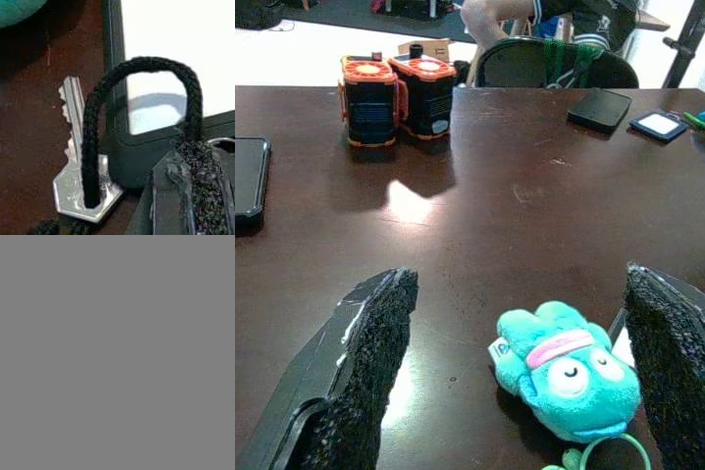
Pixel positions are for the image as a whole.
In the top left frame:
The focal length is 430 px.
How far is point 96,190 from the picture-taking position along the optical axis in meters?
0.122

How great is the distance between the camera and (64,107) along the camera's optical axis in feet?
0.496

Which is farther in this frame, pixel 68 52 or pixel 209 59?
pixel 68 52

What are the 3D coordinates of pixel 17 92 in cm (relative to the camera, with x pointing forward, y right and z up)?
(16.4, -3.8, 1.0)

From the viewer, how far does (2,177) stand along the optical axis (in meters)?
0.146

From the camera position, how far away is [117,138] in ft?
0.415

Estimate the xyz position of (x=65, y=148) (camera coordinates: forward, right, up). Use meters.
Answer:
(0.143, -0.017, -0.010)

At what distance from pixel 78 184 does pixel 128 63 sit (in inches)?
1.57

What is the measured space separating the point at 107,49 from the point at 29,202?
5.8 centimetres

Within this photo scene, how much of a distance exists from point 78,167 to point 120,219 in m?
0.022

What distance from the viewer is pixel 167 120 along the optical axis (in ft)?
0.407

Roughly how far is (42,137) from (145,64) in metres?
0.052

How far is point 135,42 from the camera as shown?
0.479 feet

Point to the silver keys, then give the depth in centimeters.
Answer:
(78, 182), 13.0 centimeters

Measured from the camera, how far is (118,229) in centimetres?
12.1

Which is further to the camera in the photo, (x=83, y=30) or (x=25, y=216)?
(x=83, y=30)

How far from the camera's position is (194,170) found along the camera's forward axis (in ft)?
0.289

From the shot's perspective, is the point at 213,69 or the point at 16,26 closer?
the point at 213,69
